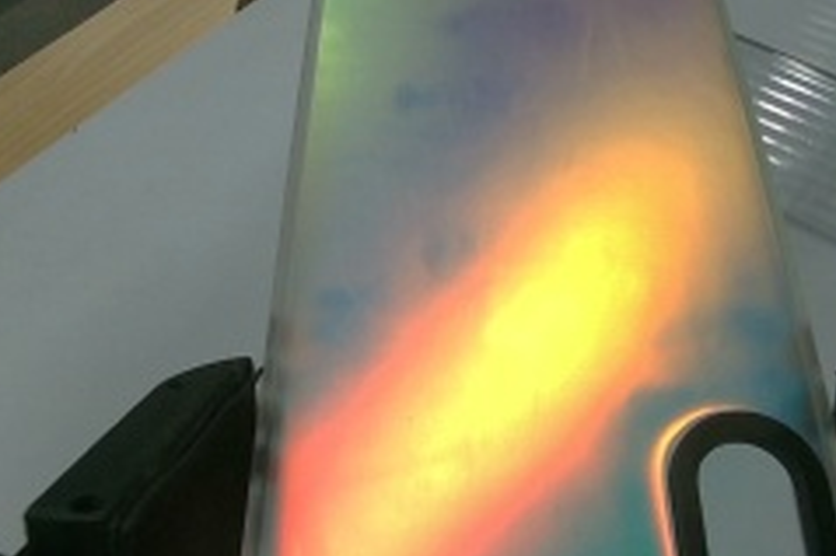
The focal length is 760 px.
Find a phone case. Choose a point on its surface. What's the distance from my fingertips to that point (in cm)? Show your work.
Where the fingertips would meet: pixel (527, 410), depth ≈ 11.4 cm
Phone case: pixel (540, 333), depth ≈ 9.0 cm
Ahead = object depth - fingertip depth = 9.0 - 11.4 = -2.4 cm
Right of the fingertips ≈ 0.0 cm
Down from the fingertips ≈ -1.1 cm
Distance = sqrt(ahead^2 + right^2 + down^2) = sqrt((-2.4)^2 + 0.0^2 + (-1.1)^2) = 2.6 cm
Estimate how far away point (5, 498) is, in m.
0.275
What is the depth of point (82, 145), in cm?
36.4
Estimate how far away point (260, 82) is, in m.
0.381
